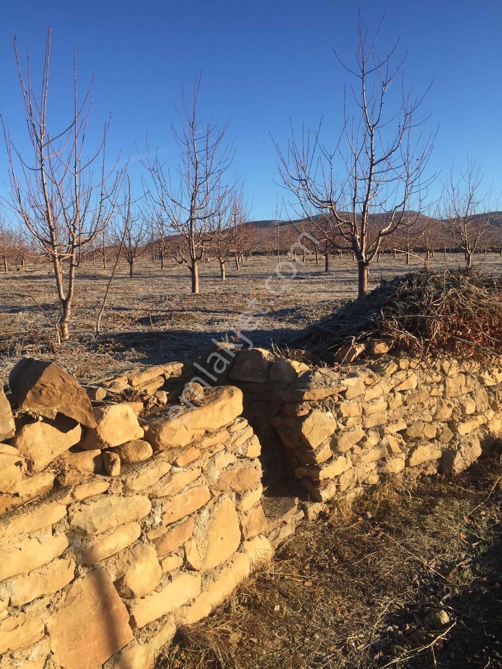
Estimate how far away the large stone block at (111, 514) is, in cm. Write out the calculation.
Opposite edges: (70, 525), (148, 498)
Real size ≈ 35.8 cm
Size in pixels = √((148 - 70)² + (525 - 498)²) = 83 px
Focal length ≈ 440 px
Depth = focal length × real size / size in pixels = 440 × 35.8 / 83 = 189.8 cm
